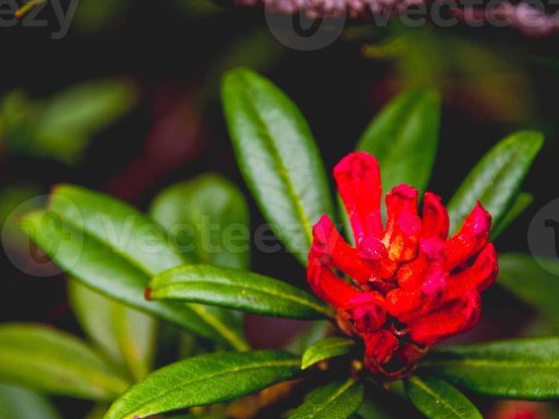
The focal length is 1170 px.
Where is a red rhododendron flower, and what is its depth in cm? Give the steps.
Location: (398, 269)
Edge pixels: (345, 155), (435, 341)
Size in the image = √((435 - 345)² + (341 - 155)²) = 207 px
Physical size ≈ 2.5 cm
Distance = focal length × physical size / size in the image = 1170 × 2.5 / 207 = 14.1 cm
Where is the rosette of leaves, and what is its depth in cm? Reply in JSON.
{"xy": [314, 348], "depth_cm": 14.0}
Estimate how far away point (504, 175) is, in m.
0.160
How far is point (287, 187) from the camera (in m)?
0.164
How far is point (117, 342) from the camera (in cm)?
19.3
